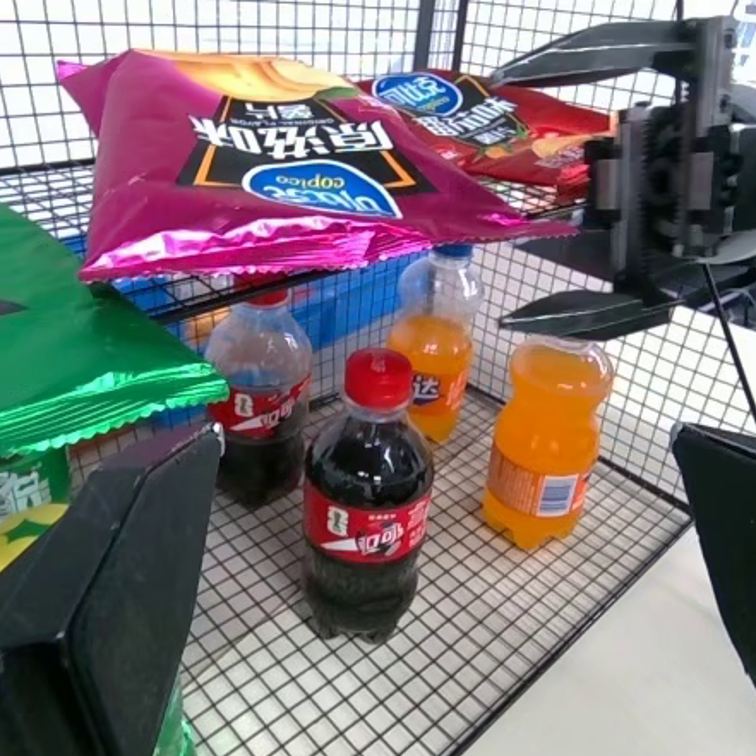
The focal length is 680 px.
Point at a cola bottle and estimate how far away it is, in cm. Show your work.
Location: (369, 462)
Opposite edges: (303, 489), (430, 498)
Apparent span = sqrt((430 - 303)**2 + (498 - 489)**2) = 127 px
True span ~ 5.8 cm
Distance = focal length * true span / apparent span = 680 * 5.8 / 127 = 31.1 cm
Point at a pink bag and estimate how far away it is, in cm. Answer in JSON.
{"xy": [244, 163], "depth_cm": 21.0}
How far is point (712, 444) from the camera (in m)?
0.09
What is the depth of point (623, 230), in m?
0.24
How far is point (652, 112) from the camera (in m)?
0.23
